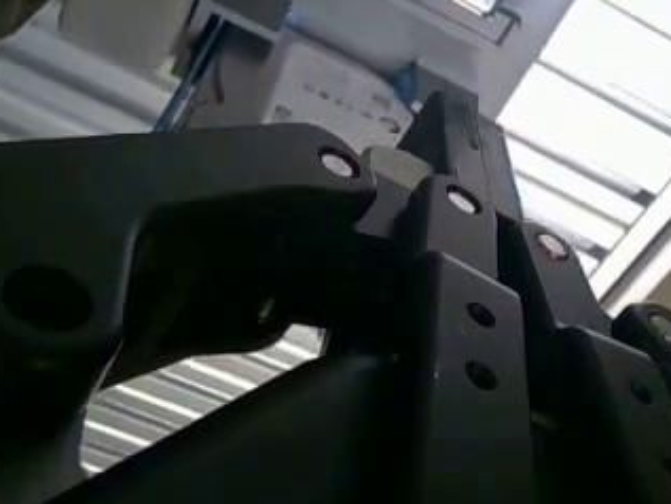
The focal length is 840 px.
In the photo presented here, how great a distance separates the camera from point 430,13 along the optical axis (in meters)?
0.340

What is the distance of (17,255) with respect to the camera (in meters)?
0.076

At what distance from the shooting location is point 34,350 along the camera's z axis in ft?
0.226

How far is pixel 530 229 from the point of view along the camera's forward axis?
0.123 metres

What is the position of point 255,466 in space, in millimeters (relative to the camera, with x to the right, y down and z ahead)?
(-6, 18, 73)

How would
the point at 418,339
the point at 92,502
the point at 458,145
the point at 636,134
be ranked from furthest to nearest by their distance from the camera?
the point at 636,134, the point at 458,145, the point at 418,339, the point at 92,502

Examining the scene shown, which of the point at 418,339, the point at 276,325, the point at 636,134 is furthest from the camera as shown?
the point at 636,134

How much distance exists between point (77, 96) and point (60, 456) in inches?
13.89

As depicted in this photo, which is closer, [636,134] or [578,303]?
[578,303]

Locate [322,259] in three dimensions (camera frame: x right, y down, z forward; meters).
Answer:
(-0.001, 0.001, 0.111)

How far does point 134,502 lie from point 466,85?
32.7cm

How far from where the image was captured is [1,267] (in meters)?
0.074

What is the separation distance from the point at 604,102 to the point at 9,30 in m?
0.253

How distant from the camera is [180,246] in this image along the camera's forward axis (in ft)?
0.311

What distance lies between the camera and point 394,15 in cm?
35.3

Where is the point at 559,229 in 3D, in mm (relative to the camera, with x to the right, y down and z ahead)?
(116, -12, 425)

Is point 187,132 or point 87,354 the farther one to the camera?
point 187,132

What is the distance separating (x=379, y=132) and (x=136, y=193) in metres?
0.247

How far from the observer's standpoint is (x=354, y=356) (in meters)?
0.091

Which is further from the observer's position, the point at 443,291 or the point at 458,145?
the point at 458,145

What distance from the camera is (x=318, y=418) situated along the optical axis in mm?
80

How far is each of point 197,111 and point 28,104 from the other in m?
0.156
